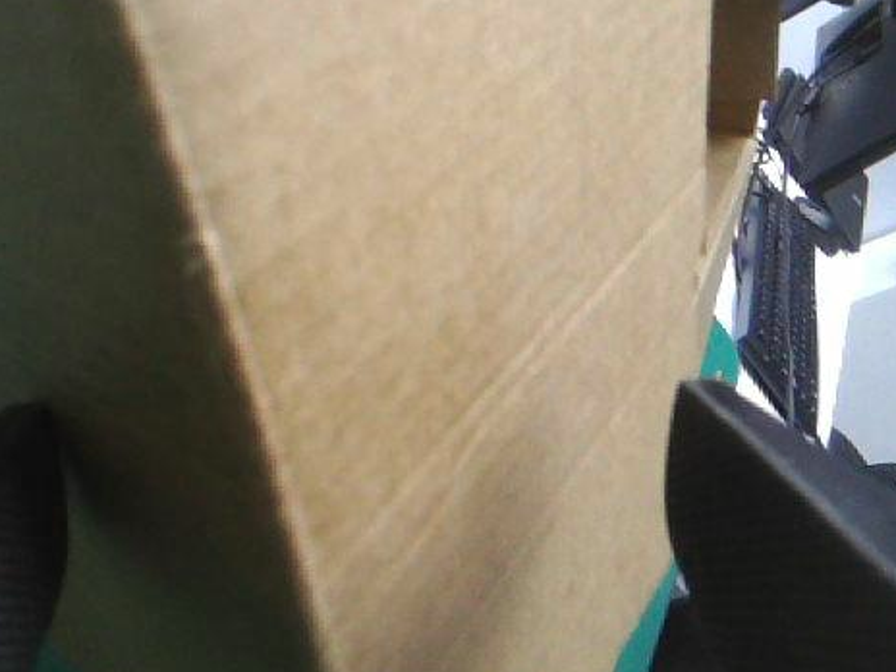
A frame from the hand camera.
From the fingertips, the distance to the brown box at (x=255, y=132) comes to 5.1 centimeters.
